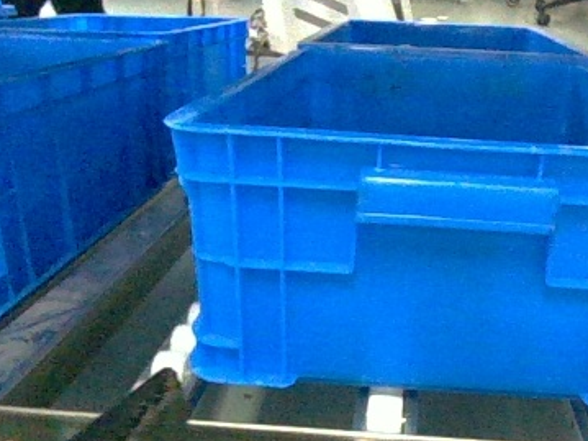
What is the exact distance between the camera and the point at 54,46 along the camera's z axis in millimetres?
845

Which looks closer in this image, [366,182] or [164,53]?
[366,182]

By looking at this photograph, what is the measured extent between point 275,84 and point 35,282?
258 mm

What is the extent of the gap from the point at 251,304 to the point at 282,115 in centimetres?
28.2

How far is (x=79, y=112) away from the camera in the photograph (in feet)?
1.983

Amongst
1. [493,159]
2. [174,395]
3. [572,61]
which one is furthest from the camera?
[572,61]

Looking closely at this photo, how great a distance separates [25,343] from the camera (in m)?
0.447

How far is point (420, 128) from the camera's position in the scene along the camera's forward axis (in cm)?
75.4

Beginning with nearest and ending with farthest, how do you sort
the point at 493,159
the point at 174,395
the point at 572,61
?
1. the point at 174,395
2. the point at 493,159
3. the point at 572,61

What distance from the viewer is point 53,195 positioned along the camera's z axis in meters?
0.557

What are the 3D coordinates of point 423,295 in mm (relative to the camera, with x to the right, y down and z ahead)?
(73, 43, 366)

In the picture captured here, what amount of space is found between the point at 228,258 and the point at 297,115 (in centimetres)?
35.5

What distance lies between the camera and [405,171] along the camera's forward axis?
1.116 ft

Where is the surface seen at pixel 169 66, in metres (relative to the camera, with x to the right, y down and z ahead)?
(-0.147, -0.185, 0.830)

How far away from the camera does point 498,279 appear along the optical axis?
0.355 m

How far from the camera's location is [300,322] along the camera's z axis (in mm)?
388

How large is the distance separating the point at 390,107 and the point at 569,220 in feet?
1.435

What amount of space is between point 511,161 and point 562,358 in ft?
0.422

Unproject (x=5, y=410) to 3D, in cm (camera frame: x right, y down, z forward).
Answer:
(-15.3, 10.2, 37.0)

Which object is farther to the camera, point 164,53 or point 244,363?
point 164,53

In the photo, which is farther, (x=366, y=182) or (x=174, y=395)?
(x=366, y=182)

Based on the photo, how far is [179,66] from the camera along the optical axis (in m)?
0.868

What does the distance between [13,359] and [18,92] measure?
0.200 m
